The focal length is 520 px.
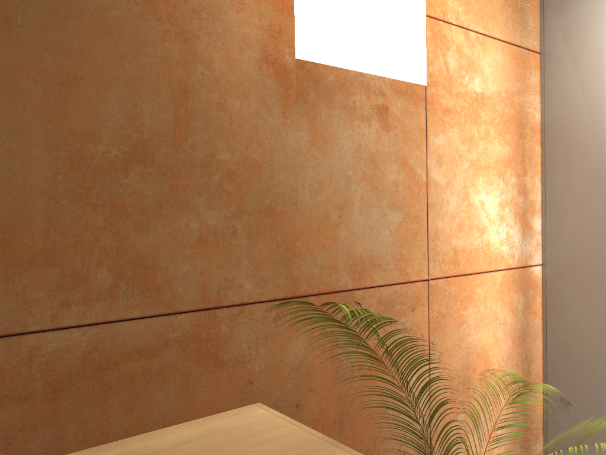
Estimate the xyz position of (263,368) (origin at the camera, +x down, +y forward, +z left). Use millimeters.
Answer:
(403, 1504, 114)

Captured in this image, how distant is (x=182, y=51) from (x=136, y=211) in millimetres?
430

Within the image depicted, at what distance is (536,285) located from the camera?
2403 mm

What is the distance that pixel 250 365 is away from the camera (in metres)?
1.48

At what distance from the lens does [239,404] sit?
4.78 ft

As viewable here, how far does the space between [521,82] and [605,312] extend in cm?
105

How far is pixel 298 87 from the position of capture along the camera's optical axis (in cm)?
158

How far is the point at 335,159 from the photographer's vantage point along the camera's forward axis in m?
1.67

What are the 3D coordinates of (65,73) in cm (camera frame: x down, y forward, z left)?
(-35, 118, 53)

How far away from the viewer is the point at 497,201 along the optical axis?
87.0 inches

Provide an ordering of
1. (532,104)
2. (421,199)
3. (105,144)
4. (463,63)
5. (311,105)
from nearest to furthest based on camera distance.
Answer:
(105,144) → (311,105) → (421,199) → (463,63) → (532,104)

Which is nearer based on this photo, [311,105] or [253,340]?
[253,340]

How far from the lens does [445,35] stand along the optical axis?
2.00 metres

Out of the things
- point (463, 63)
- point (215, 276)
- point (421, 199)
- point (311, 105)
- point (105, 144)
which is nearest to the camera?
point (105, 144)

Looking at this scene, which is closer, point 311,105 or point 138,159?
point 138,159

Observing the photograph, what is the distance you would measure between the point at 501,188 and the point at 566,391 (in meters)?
0.97

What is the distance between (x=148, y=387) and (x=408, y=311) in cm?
96

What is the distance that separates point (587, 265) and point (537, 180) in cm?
43

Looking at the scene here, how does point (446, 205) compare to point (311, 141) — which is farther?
point (446, 205)

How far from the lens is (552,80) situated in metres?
2.36

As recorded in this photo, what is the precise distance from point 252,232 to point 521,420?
5.35 feet

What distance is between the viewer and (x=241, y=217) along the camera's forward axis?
4.79 ft

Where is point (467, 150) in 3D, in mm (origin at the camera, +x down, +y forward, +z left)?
(-306, 2082, -652)
